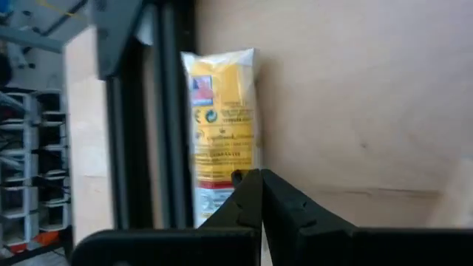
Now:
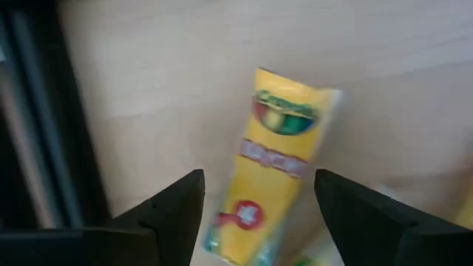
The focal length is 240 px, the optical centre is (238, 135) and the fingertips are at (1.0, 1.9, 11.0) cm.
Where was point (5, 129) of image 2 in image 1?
[141, 103]
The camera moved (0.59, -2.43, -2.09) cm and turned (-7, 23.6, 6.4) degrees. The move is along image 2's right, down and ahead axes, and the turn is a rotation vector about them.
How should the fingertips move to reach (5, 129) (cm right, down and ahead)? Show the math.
Match in image 1: (141, 103)
Lens distortion: small
With the camera's turn undone = (141, 103) rotated by (7, -23.6, -6.4) degrees = (-19, 78)
Disparity in y = 78 − 129 = -51 px
Pixels from centre = 78 − 135 = -57 px
Depth = (focal length × move down − pixels from centre × move ahead) / disparity = (240 × (-2.43) − (-57) × (-2.09)) / (-51) = (-583.2 − 119.13) / (-51) = -702.33 / (-51) = 13.8 cm
Right of the camera ≈ -13.6 cm
Down from the camera ≈ -0.3 cm
Offset = (right, down, depth) − fingertips = (-13.6, -0.3, 13.8) − (1.0, 1.9, 11.0) = (-14.6, -2.2, 2.8) cm
Would the fingertips close on that exact spot? no
